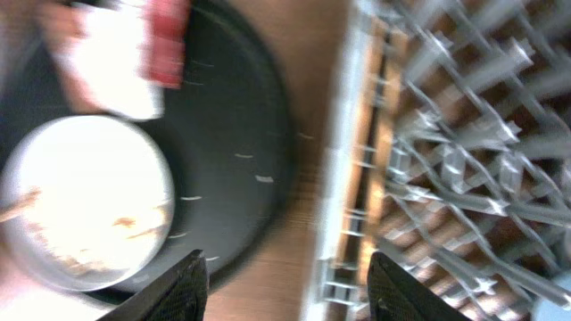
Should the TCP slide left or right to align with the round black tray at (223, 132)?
left
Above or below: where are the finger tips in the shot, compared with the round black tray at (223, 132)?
below
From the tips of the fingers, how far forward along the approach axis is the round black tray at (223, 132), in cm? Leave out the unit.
22.9
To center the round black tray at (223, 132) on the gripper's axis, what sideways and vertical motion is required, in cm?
6.7 to the left, 3.4 down
